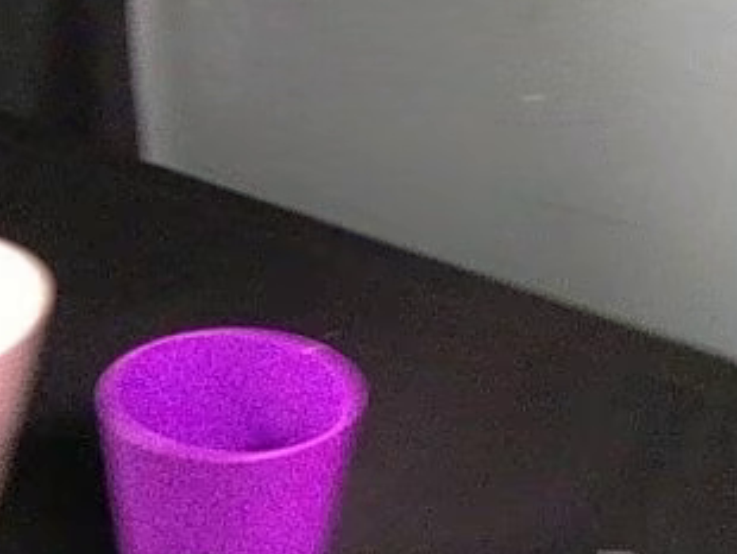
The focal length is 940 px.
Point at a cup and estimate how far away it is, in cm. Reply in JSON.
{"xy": [229, 490], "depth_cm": 21.1}
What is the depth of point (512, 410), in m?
0.41
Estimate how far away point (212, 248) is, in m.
0.55
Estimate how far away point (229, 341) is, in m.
0.27
